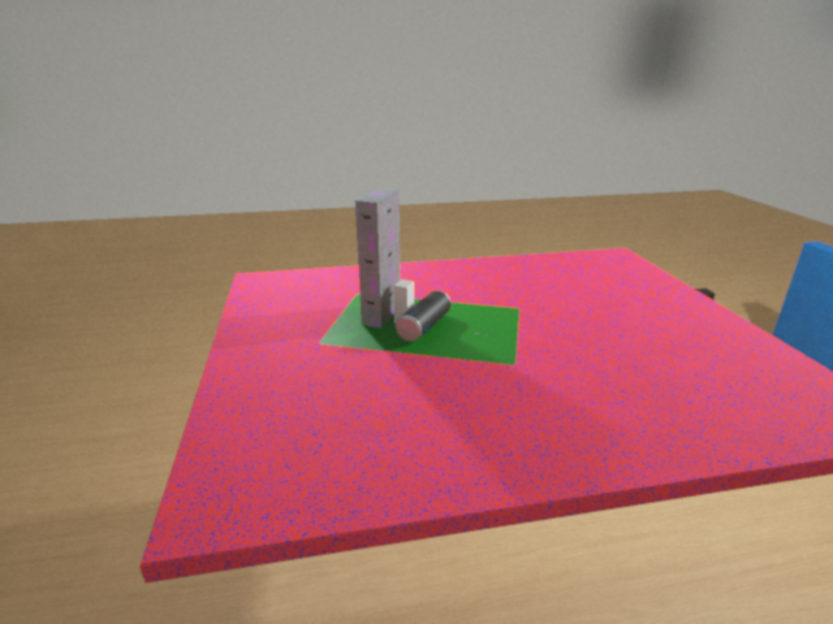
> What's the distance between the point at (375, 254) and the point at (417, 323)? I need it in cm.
14.4
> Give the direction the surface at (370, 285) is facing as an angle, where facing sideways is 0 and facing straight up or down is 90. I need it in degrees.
0
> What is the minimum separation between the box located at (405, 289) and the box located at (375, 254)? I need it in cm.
1.5
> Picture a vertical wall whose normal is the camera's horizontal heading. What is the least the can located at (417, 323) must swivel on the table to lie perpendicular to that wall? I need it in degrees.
28
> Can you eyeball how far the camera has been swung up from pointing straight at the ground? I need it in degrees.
64
